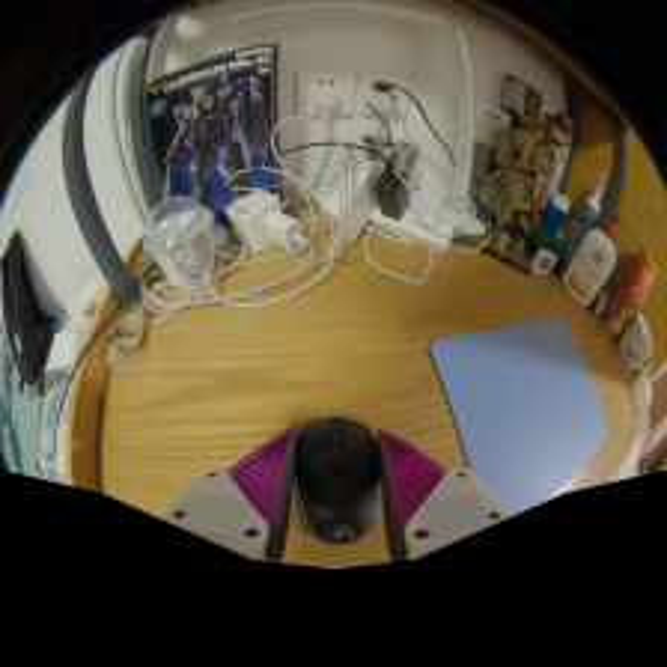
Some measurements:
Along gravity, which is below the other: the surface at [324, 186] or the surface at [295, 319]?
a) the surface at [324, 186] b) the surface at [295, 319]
b)
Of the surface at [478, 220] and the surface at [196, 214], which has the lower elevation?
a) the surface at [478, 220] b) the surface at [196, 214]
a)
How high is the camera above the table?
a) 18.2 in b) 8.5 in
b)
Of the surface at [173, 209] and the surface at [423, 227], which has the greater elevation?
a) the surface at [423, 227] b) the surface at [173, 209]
b)
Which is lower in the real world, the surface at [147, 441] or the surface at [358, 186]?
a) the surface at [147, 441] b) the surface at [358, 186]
a)
